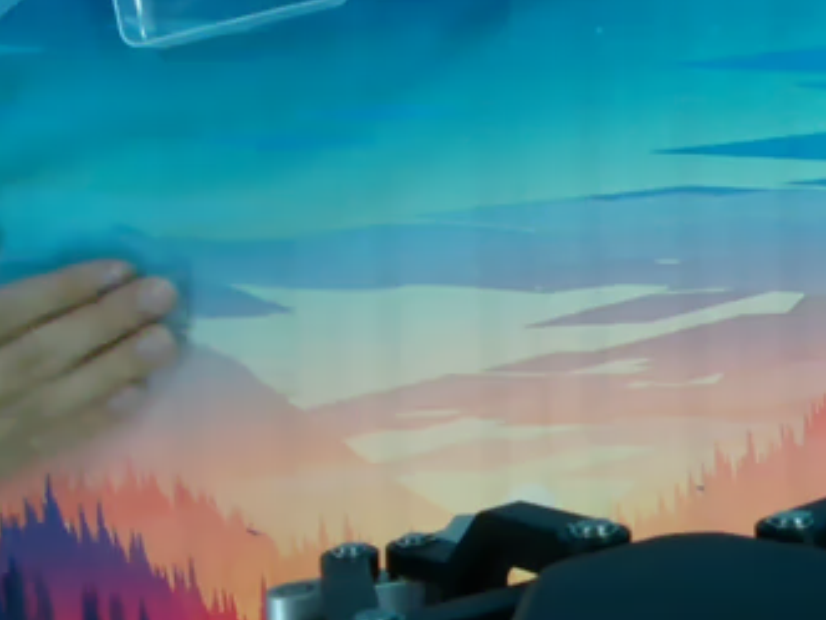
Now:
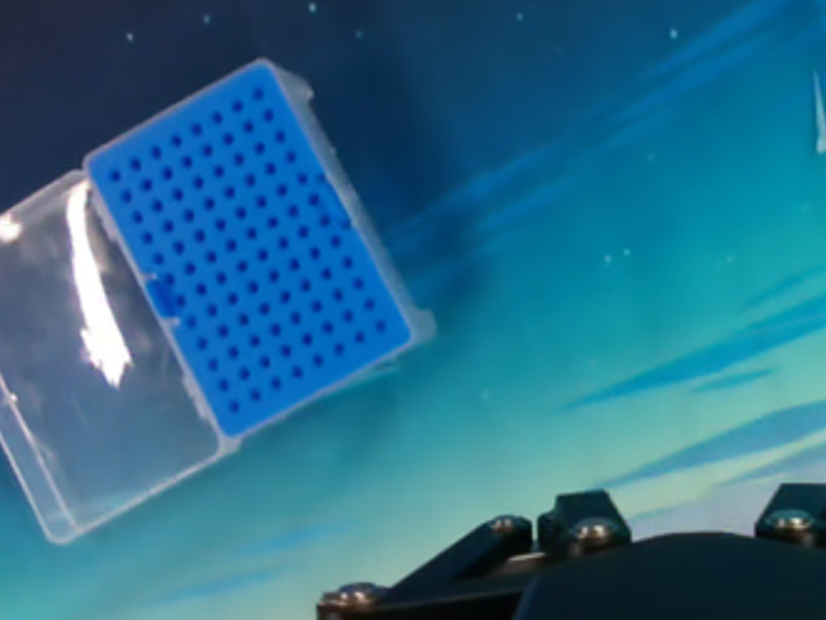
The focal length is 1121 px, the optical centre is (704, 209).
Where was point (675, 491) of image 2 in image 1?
[756, 176]
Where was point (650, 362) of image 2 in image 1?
[769, 44]
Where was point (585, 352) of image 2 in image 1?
[708, 16]
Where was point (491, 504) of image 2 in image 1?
[575, 136]
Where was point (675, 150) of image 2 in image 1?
out of view
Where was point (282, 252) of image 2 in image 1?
out of view
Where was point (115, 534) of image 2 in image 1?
[186, 58]
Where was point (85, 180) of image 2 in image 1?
out of view
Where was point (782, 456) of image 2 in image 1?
out of view
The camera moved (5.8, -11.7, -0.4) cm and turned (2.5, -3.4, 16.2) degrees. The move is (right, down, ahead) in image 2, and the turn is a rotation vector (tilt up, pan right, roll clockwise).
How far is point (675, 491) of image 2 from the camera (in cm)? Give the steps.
Match in image 1: (756, 176)
Lens distortion: small
With the camera's turn undone = (756, 176) rotated by (-2.5, 3.4, -16.2) degrees = (818, 202)
Disparity in y = 202 − 491 = -289 px
Pixels from centre = 202 − 209 = -7 px
Depth = (focal length × move down − pixels from centre × move ahead) ÷ disparity = (1121 × (-11.7) − (-7) × (-0.4)) ÷ (-289) = (-13115.7 − 2.8) ÷ (-289) = -13118.5 ÷ (-289) = 45.4 cm
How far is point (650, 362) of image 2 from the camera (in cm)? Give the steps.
Match in image 1: (769, 44)
Lens distortion: small
With the camera's turn undone = (769, 44) rotated by (-2.5, 3.4, -16.2) degrees = (793, 72)
Disparity in y = 72 − 362 = -290 px
Pixels from centre = 72 − 209 = -137 px
Depth = (focal length × move down − pixels from centre × move ahead) ÷ disparity = (1121 × (-11.7) − (-137) × (-0.4)) ÷ (-290) = (-13115.7 − 54.8) ÷ (-290) = -13170.5 ÷ (-290) = 45.4 cm
